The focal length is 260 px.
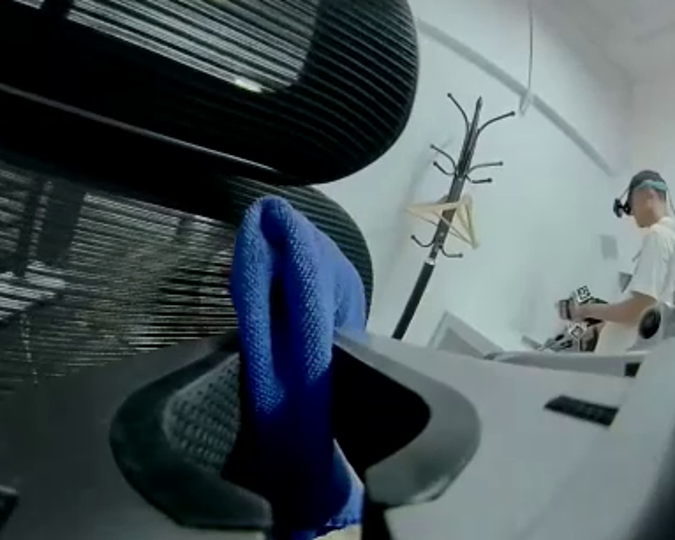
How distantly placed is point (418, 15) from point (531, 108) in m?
0.944

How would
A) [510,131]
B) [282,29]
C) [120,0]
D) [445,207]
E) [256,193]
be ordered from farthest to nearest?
[510,131]
[445,207]
[256,193]
[282,29]
[120,0]

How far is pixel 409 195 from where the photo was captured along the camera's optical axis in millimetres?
1309

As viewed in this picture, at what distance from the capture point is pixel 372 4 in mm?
80

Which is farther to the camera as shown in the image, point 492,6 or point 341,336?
point 492,6

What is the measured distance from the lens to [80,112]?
0.047m

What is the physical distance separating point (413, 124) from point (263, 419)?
1.432m

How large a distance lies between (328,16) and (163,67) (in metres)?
0.069

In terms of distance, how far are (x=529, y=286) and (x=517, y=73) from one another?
137.3 centimetres

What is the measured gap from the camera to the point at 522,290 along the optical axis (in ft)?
5.606

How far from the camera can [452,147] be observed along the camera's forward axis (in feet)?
4.261

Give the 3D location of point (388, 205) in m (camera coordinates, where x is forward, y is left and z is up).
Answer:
(1.298, -0.258, 0.309)

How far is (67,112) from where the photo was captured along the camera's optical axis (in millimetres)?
44

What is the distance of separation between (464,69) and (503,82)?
30.5cm

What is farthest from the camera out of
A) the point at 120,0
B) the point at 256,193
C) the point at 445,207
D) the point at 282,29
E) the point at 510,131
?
the point at 510,131

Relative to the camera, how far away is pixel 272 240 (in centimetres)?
8.7

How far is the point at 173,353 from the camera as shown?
0.075 metres

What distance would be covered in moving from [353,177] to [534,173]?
4.071ft

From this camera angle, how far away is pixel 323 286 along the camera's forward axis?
0.298 feet

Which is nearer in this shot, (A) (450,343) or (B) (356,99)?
(B) (356,99)

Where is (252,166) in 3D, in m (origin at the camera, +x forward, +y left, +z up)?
(0.093, 0.032, 0.039)

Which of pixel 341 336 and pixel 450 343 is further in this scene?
pixel 450 343

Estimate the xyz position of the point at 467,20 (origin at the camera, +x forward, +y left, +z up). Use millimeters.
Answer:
(1086, -851, 1373)
